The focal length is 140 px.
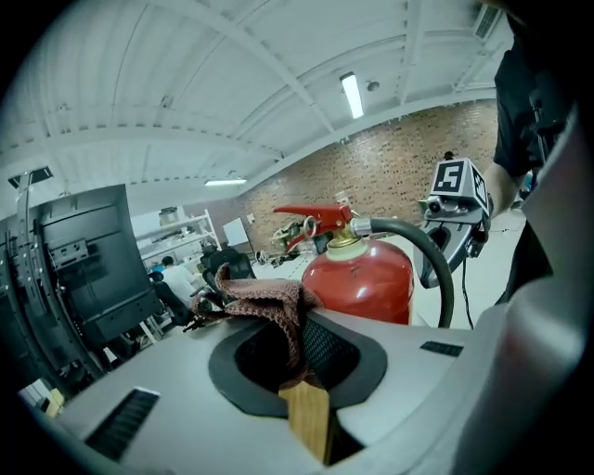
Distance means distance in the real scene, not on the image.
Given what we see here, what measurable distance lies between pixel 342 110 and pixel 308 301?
128.78 inches

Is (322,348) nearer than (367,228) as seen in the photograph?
Yes

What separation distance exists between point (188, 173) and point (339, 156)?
344.9 centimetres

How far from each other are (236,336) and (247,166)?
13.171 ft

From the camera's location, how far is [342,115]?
225.9 cm

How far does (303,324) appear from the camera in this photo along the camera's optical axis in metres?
0.093

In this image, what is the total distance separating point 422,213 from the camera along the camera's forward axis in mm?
2450

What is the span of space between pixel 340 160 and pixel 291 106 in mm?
1667

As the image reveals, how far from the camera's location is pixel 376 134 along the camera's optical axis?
2451 mm

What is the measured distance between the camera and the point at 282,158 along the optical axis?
3539 millimetres

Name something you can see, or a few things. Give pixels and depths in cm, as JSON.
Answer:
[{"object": "cloth", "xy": [268, 300], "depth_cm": 9.2}, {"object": "red tank", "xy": [363, 277], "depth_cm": 10.3}]

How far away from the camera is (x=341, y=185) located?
311.4 centimetres

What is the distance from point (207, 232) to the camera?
3023 millimetres

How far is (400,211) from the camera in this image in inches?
105.64

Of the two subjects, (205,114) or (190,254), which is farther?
(190,254)

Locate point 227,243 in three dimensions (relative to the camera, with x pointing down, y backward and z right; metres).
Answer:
(0.375, -4.749, -2.318)

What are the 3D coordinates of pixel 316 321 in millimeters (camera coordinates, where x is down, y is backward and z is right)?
(56, -79, 15)
